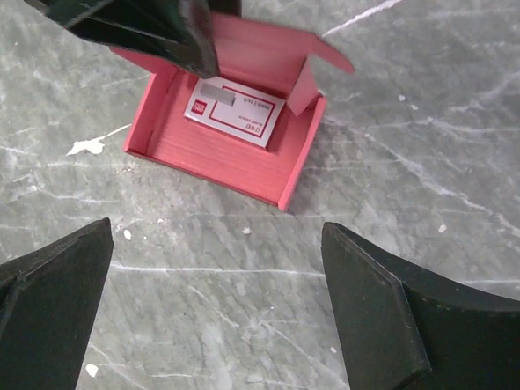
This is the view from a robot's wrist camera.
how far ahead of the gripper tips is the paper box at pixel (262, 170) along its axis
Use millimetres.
108 mm.
